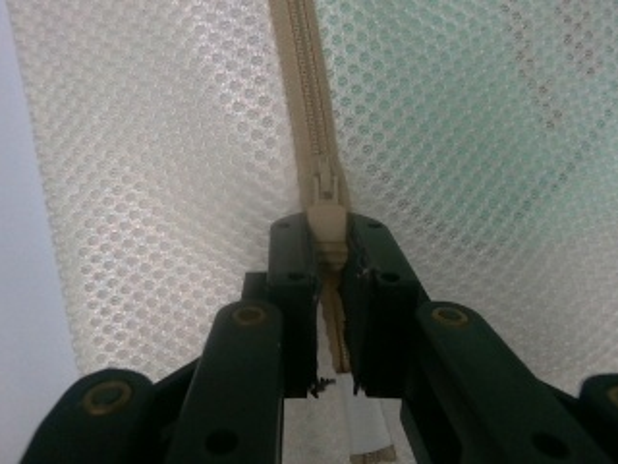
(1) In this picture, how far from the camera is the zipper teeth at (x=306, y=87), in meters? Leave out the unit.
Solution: 0.125
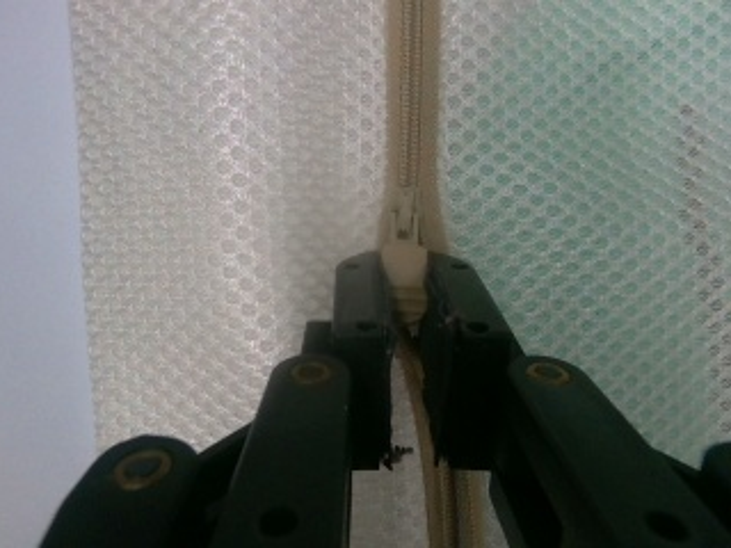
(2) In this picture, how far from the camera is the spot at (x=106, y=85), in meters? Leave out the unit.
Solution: 0.114
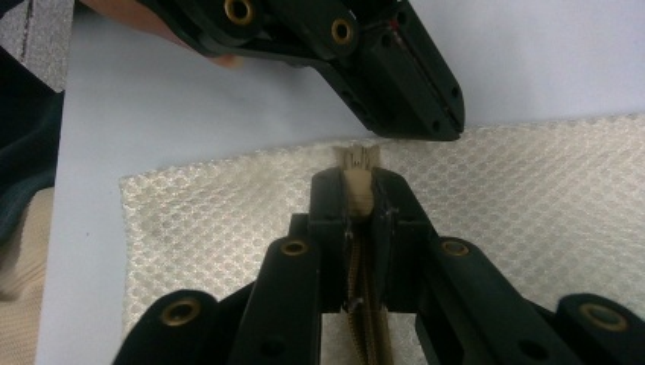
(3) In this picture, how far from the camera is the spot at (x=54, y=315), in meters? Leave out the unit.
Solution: 0.115
